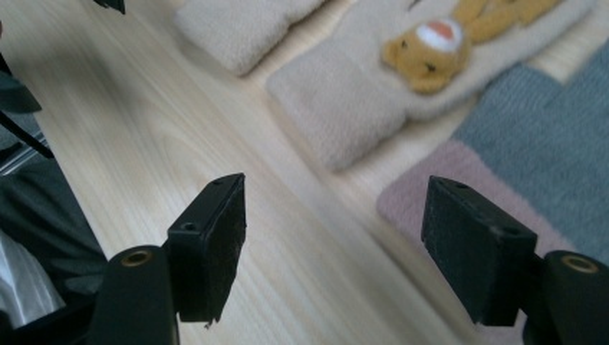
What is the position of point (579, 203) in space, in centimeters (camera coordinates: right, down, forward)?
(11.8, 1.3, 13.3)

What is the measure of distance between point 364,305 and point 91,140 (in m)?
0.207

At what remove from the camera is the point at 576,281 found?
2.24 inches

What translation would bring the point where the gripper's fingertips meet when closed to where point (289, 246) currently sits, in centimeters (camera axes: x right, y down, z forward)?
(-1.6, 3.2, 5.0)

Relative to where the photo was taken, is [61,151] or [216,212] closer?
[216,212]

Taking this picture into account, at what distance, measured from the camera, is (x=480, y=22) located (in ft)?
0.559

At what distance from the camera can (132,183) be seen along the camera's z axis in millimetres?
195

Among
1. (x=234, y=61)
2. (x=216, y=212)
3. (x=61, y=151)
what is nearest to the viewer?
(x=216, y=212)

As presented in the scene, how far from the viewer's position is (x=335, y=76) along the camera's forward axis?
17.8cm

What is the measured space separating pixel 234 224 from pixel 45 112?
0.236 metres

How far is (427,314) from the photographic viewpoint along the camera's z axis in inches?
5.51

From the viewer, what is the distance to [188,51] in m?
0.229

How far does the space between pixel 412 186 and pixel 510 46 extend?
110 millimetres

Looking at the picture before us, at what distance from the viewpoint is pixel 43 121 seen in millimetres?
230

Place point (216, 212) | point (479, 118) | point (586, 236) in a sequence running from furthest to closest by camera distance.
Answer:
1. point (479, 118)
2. point (586, 236)
3. point (216, 212)

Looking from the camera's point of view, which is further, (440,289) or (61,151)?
(61,151)

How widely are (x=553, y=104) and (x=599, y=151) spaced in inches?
1.16

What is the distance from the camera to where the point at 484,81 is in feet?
0.569

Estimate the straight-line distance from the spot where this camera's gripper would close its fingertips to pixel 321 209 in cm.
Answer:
5.6

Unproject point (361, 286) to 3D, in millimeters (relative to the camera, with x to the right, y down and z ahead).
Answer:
(27, 55, 149)

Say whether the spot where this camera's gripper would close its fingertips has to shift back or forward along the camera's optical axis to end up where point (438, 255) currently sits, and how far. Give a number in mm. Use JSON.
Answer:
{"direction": "back", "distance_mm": 20}

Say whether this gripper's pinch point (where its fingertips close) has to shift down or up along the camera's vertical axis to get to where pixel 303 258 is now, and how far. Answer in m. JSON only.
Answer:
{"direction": "down", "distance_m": 0.037}

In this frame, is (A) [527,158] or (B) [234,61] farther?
(B) [234,61]

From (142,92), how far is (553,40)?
262 mm

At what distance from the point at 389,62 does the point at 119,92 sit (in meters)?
0.190

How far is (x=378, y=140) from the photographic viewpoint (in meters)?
0.164

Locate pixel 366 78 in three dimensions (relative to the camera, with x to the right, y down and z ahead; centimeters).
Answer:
(3.6, -5.3, 17.6)
